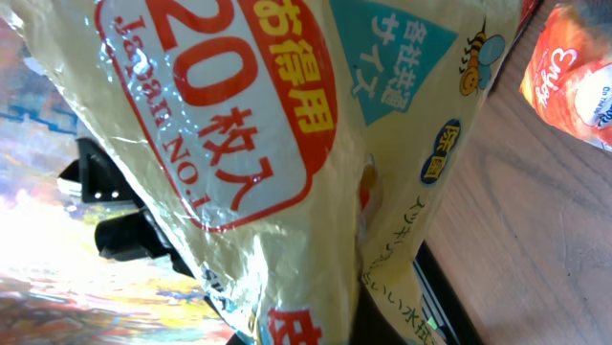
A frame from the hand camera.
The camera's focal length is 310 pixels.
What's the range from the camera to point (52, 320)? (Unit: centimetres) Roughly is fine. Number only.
186

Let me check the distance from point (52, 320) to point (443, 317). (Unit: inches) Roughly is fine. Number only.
93

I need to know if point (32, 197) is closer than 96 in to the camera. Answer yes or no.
yes

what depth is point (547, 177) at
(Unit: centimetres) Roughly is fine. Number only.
20

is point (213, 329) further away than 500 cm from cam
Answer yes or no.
no

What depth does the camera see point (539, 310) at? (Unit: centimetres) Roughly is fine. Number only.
23

